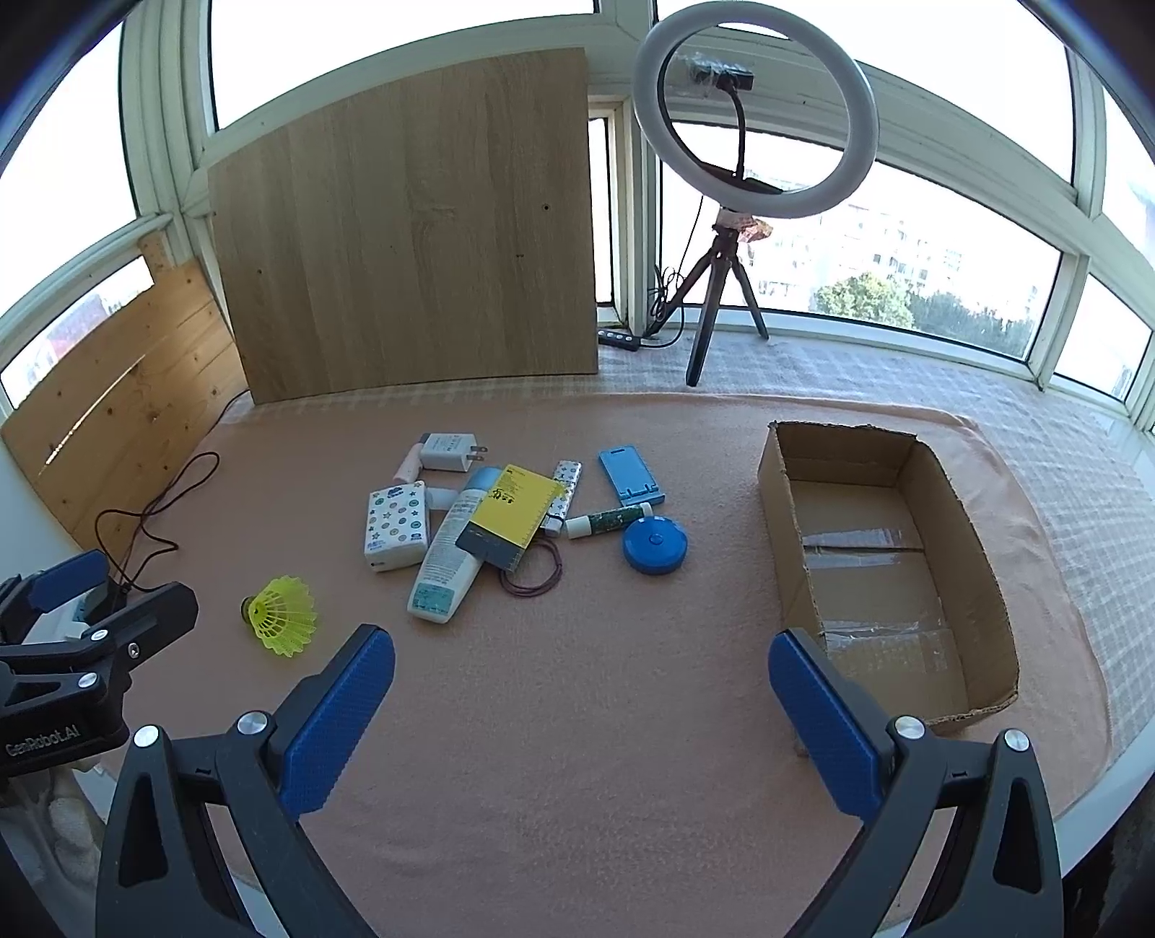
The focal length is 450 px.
Q1. Across the image, toward the round blue tape measure, which way does the open cardboard box at (939, 498) need to go? Left or right?
A1. Left.

Q2. Relative to the yellow shuttlecock, tell me if the yellow card is right or left in the image.
A2. Right.

Q3. To put the blue phone stand at (629, 473) where the charger is, should it go right or left in the photo?
A3. Left.

Q4. Is a finger opening of 3 inches wide enough for the yellow card? Return a boolean.
A4. True

